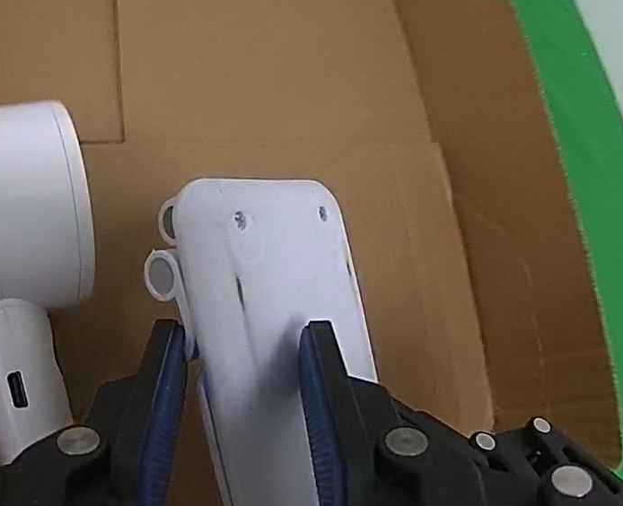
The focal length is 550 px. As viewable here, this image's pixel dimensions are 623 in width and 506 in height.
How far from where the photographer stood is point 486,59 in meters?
0.255

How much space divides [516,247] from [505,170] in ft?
0.121

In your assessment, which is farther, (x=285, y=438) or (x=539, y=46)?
(x=539, y=46)

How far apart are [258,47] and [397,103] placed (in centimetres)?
8.1

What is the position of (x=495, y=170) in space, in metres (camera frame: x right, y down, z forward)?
(0.091, -0.039, 0.259)

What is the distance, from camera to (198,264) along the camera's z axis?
0.398ft

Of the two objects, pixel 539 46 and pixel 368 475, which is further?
pixel 539 46

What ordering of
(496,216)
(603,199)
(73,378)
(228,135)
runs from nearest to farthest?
(73,378) < (228,135) < (496,216) < (603,199)

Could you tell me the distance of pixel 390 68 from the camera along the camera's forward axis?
27.1 cm

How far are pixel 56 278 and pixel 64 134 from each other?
33 millimetres

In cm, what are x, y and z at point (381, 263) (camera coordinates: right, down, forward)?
(3.1, 0.5, 23.8)

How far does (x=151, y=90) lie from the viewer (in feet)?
0.614

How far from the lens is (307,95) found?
232 millimetres

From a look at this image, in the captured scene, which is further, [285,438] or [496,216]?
[496,216]

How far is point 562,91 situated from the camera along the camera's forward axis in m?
0.442

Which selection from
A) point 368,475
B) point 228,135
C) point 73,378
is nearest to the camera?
point 368,475

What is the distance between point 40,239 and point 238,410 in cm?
5.7

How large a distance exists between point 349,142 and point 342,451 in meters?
0.176

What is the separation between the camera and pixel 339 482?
0.262ft

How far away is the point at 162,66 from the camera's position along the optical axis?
0.628 feet

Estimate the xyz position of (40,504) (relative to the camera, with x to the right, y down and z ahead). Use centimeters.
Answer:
(-3.5, 3.5, 6.2)

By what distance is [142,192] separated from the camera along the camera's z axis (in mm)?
178

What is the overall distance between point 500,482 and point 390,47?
0.798 ft
